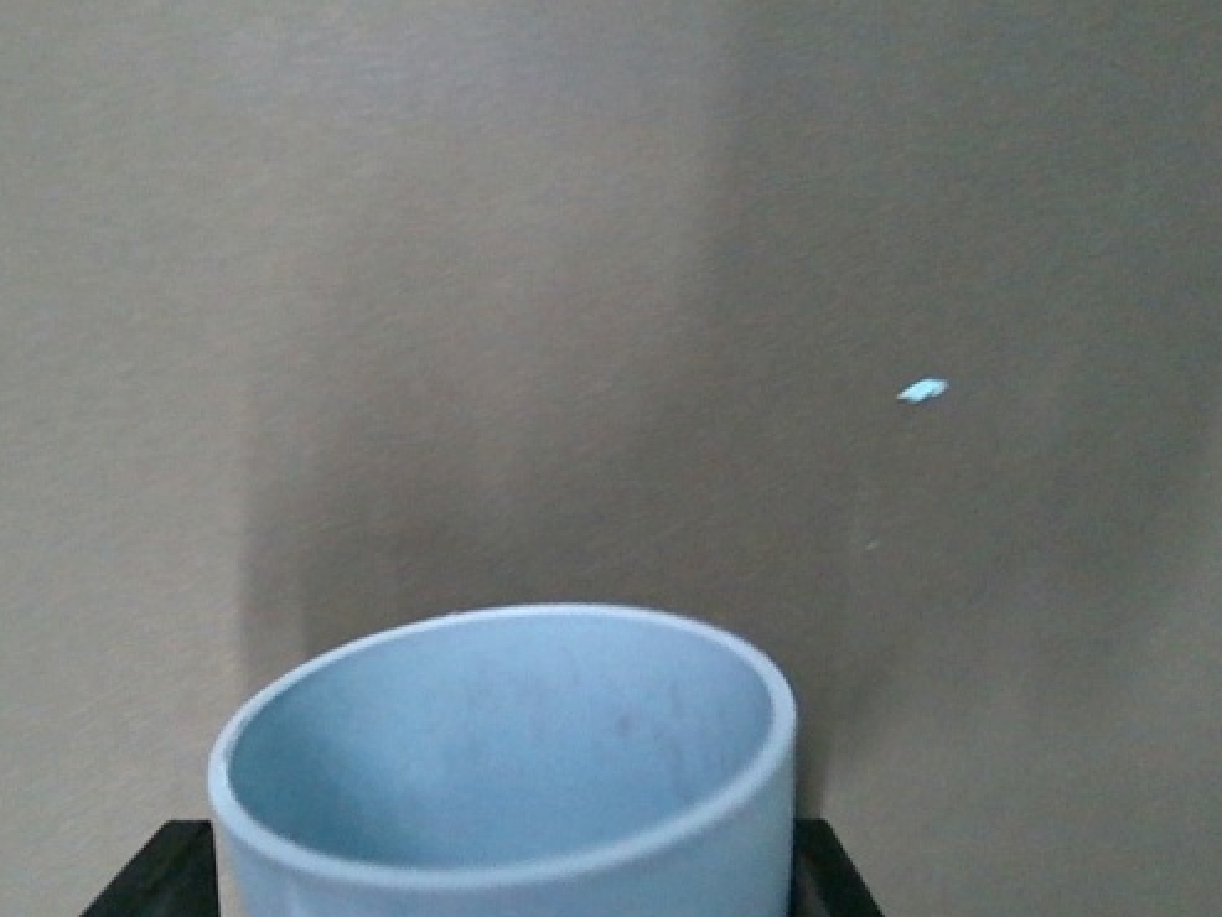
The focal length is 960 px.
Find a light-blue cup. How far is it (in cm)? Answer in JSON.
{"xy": [511, 821], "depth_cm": 16.3}
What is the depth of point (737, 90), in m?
0.159
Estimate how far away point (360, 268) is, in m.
0.163
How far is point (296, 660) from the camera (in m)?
0.172
